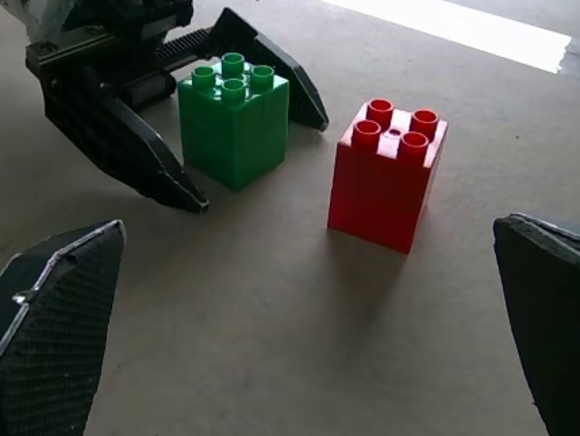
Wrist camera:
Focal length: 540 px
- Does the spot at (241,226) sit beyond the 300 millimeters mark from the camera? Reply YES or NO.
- NO
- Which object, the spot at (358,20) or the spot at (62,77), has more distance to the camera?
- the spot at (358,20)
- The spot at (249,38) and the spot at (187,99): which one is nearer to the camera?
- the spot at (187,99)
